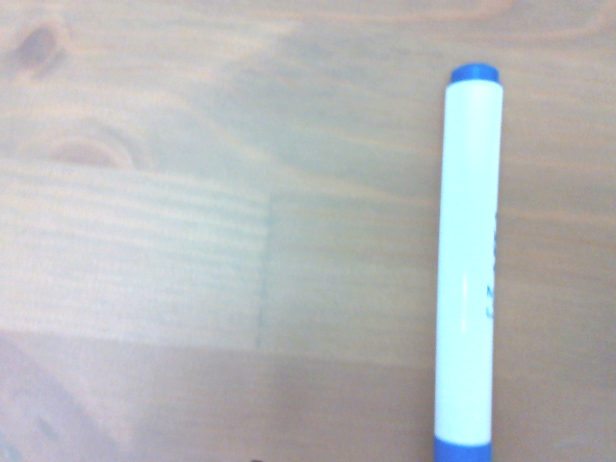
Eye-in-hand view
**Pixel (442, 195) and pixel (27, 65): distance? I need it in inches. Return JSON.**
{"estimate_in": 4.7}

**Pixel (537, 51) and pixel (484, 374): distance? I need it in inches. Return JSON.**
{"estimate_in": 3.7}

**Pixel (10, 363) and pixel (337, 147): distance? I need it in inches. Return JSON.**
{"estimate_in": 4.2}

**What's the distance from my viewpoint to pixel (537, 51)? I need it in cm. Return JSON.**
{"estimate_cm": 17.1}

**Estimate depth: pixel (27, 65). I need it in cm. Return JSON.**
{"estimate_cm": 16.3}

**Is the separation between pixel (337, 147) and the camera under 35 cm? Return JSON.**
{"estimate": true}

